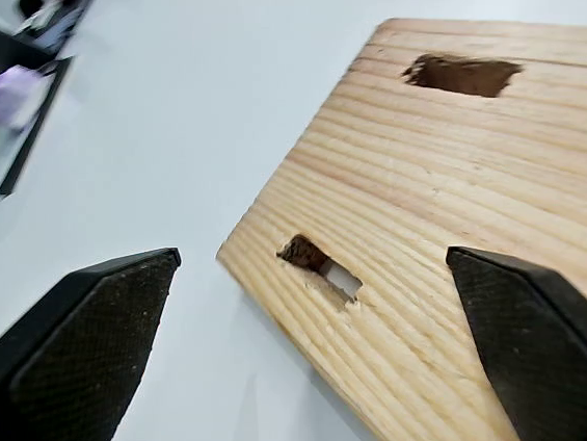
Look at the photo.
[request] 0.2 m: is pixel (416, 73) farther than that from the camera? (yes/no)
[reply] no
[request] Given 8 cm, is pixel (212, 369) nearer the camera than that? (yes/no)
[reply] no
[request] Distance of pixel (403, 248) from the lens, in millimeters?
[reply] approximately 105 mm
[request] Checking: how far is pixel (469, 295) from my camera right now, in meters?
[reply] approximately 0.078 m
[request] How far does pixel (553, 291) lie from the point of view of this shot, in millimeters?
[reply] approximately 60 mm
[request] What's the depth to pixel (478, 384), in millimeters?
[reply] approximately 78 mm
